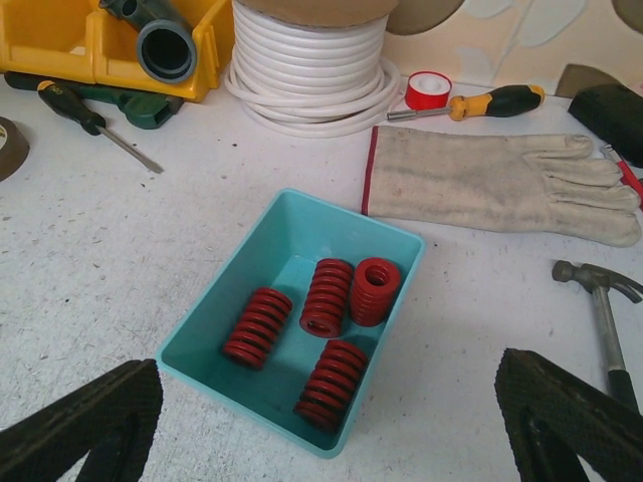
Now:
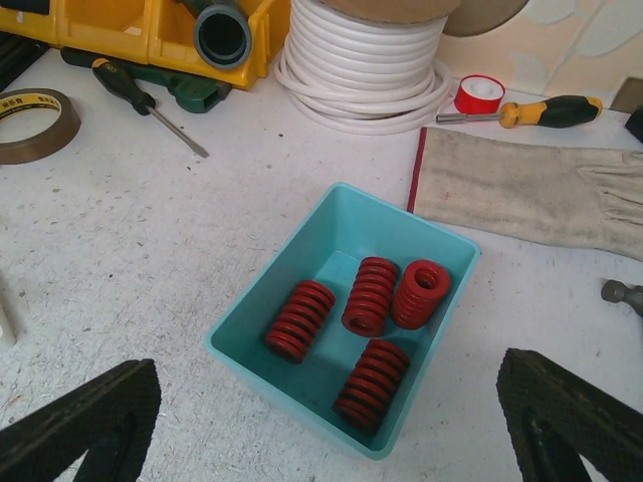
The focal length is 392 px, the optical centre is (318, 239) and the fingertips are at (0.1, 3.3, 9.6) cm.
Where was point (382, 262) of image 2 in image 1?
[336, 263]
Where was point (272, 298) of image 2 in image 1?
[228, 308]
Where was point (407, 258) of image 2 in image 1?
[360, 257]
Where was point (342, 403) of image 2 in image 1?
[302, 406]
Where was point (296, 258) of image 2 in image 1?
[250, 266]
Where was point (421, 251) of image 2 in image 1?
[373, 249]
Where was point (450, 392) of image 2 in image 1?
[411, 384]
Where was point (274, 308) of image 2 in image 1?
[232, 318]
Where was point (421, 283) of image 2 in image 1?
[372, 281]
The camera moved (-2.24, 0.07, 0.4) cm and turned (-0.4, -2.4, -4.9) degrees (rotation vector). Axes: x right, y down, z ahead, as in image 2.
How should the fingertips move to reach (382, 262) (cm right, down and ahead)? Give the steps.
Match in image 1: (336, 263)
Lens distortion: small
With the camera's turn undone = (336, 263) rotated by (0.4, 2.4, 4.9) degrees = (350, 262)
Shift in x = 350 - 382 = -32 px
Pixels from centre = 350 - 318 = 32 px
Depth = (focal length × move right - pixels from centre × move ahead) / shift = (392 × (-2.24) - 32 × 0.4) / (-32) = (-878.08 - 12.8) / (-32) = -890.88 / (-32) = 27.8 cm
Right of the camera = (x - centre x) × depth / focal length = (382 - 318) × 27.8 / 392 = 4.5 cm
Down from the camera = (y - centre y) × depth / focal length = (262 - 239) × 27.8 / 392 = 1.6 cm
From the fingertips = (right, down, depth) - fingertips = (4.5, 1.6, 27.8) - (0.1, 3.3, 9.6) = (4.4, -1.7, 18.2) cm
Between the fingers? no
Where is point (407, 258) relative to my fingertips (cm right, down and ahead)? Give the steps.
Match in image 1: (360, 257)
Lens distortion: small
With the camera's turn undone = (360, 257) rotated by (0.4, 2.4, 4.9) degrees = (375, 259)
Shift in x = 375 - 407 = -32 px
Pixels from centre = 375 - 318 = 57 px
Depth = (focal length × move right - pixels from centre × move ahead) / shift = (392 × (-2.24) - 57 × 0.4) / (-32) = (-878.08 - 22.8) / (-32) = -900.88 / (-32) = 28.2 cm
Right of the camera = (x - centre x) × depth / focal length = (407 - 318) × 28.2 / 392 = 6.4 cm
Down from the camera = (y - centre y) × depth / focal length = (258 - 239) × 28.2 / 392 = 1.4 cm
From the fingertips = (right, down, depth) - fingertips = (6.4, 1.4, 28.2) - (0.1, 3.3, 9.6) = (6.3, -1.9, 18.6) cm
Between the fingers? no
